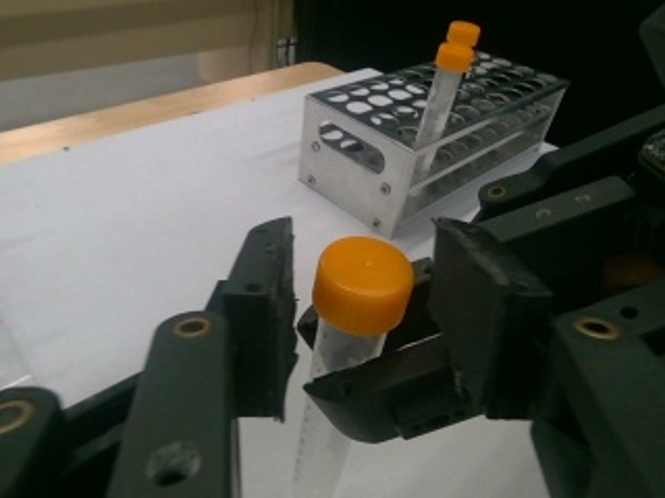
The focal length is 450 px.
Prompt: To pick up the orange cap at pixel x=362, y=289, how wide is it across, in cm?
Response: It's about 1.8 centimetres across.

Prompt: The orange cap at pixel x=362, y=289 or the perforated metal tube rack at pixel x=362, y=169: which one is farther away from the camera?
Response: The perforated metal tube rack lies farther out.

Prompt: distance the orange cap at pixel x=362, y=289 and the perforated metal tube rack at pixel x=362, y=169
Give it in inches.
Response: That's roughly 9.3 inches.

